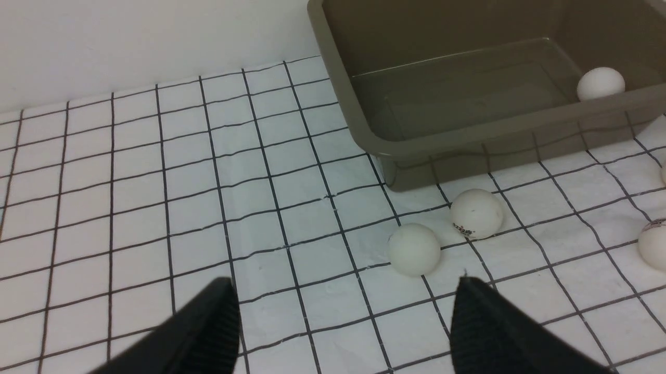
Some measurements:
the spot at pixel (233, 84) depth estimate ... 52.9 cm.
distance from camera to the spot at pixel (591, 138) ... 41.1 cm.
farther from lens, the spot at pixel (523, 109) or the spot at pixel (295, 310) ... The spot at pixel (523, 109).
the spot at pixel (459, 132) depth from viewpoint ... 33.9 cm.
the spot at pixel (360, 96) camera distance ... 49.7 cm.
the spot at pixel (471, 255) z-depth ... 37.7 cm.
